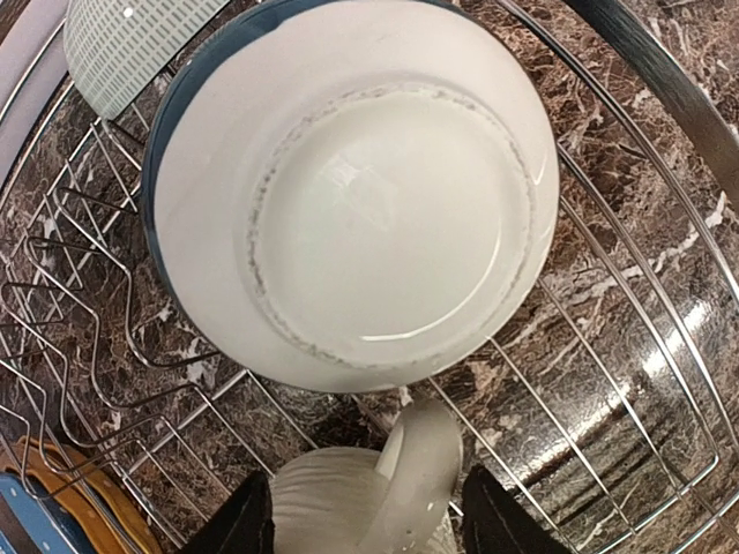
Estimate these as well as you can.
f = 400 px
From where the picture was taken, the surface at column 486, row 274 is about 7.6 cm away.
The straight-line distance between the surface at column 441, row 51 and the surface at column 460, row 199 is 2.8 cm.
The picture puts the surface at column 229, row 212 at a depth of 6.5 cm.
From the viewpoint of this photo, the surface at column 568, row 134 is 16.2 cm away.
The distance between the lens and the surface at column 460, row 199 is 6.9 cm.
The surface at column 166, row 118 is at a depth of 6.7 cm.
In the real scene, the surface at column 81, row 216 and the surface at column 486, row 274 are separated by 25.9 cm, point to point.
